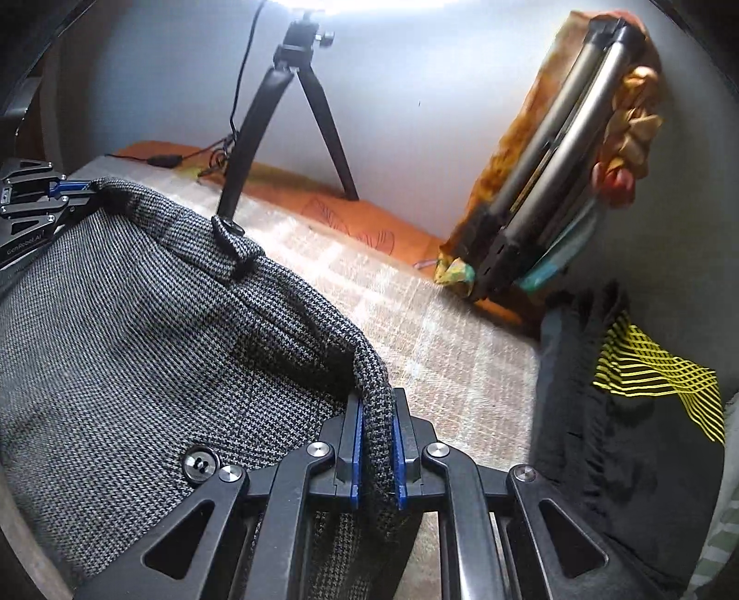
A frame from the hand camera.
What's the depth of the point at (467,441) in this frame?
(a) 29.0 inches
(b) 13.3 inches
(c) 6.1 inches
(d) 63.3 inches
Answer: (c)
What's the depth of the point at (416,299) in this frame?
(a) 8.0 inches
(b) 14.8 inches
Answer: (a)
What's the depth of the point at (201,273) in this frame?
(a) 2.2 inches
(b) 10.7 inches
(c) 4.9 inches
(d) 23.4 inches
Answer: (c)
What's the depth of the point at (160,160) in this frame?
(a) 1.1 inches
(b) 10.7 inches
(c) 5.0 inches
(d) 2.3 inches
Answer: (b)
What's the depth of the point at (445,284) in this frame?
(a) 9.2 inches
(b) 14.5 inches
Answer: (a)
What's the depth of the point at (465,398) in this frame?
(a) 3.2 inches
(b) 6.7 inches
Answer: (b)
